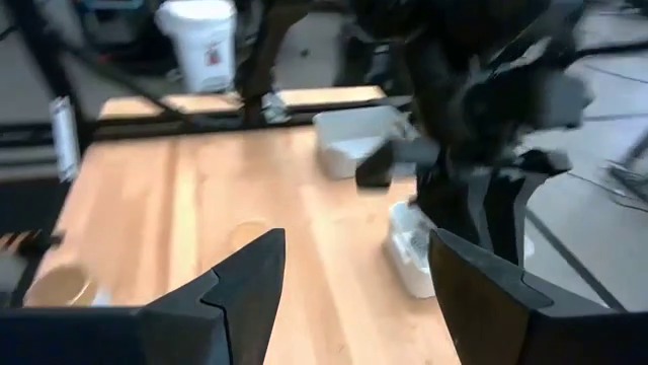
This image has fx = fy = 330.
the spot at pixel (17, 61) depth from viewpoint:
263.7 centimeters
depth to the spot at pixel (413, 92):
27.7 centimeters
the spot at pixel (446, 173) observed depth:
22.4 centimeters
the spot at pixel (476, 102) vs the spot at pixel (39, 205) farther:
the spot at pixel (39, 205)
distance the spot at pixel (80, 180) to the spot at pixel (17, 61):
302.6 centimeters
